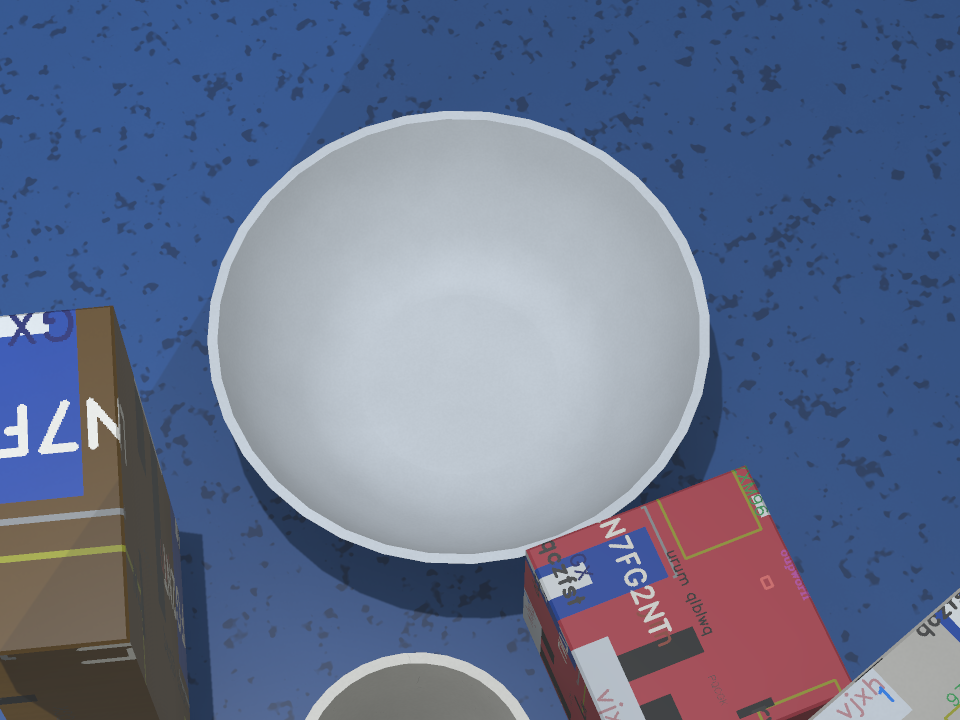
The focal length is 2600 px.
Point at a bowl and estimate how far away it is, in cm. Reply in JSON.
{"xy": [458, 336], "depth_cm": 82.2}
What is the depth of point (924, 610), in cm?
78.8
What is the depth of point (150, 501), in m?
0.71
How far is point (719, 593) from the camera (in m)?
0.73
